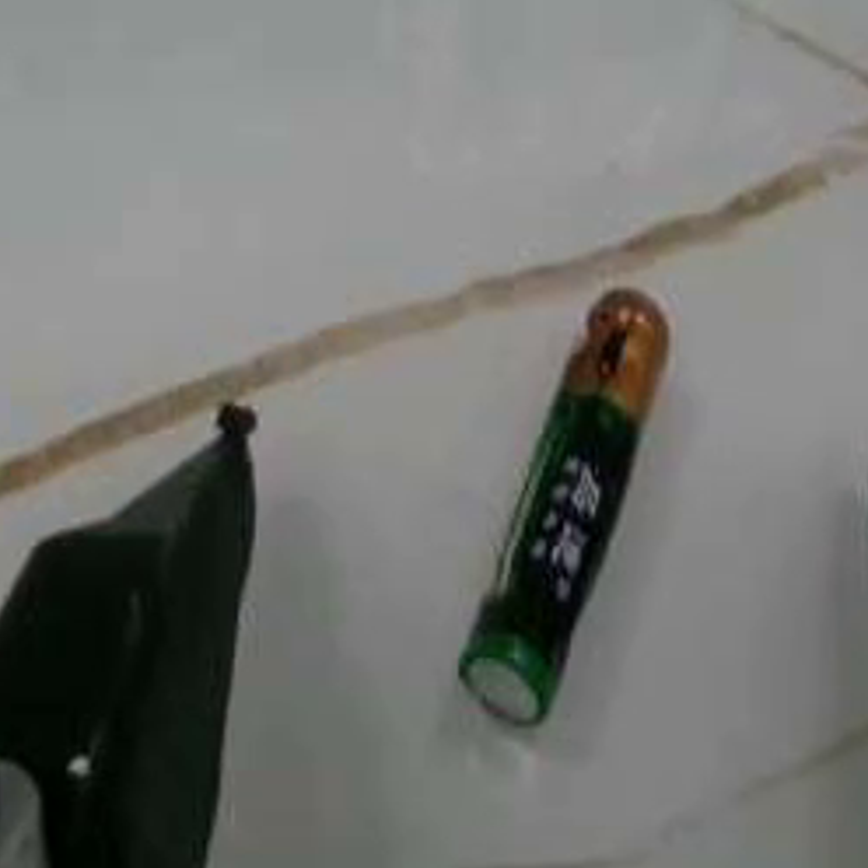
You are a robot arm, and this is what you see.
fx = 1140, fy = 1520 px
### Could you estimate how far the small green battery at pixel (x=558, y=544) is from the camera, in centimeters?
11.9

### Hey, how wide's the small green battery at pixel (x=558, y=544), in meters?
0.011

